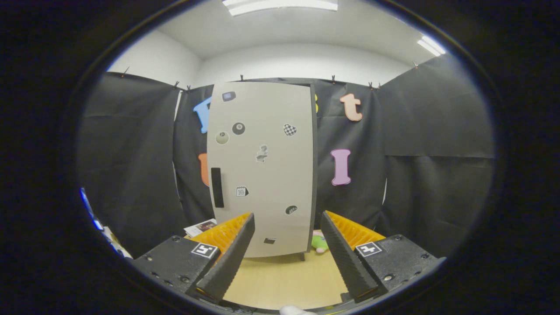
Can you tell how far the shoe cabinet near (262, 170) is from the camera? A rough figure will do. Use a full sentence.
Measured from the camera, the shoe cabinet near (262, 170) is 48 cm away.
Please report the distance between the lens and the printed paper near (200, 227). A rough figure will do. Use a full sentence.
The range from the camera to the printed paper near (200, 227) is 69 cm.
From the camera's point of view, which is nearer: the spot at pixel (287, 79) or the spot at pixel (267, 88)? Use a full sentence.
Comparing the spot at pixel (287, 79) and the spot at pixel (267, 88), the smaller distance from the camera belongs to the spot at pixel (267, 88).
So which is further, the spot at pixel (297, 155) or the spot at pixel (198, 116)? Use a full sentence.
In terms of distance to the camera, between the spot at pixel (297, 155) and the spot at pixel (198, 116) the larger belongs to the spot at pixel (198, 116).
If you measured straight from the printed paper near (200, 227) to the shoe cabinet near (262, 170) with a ruler, what would you get? A rough figure will do. Use a full sentence.
The 3D distance between the printed paper near (200, 227) and the shoe cabinet near (262, 170) comes to 66 cm.
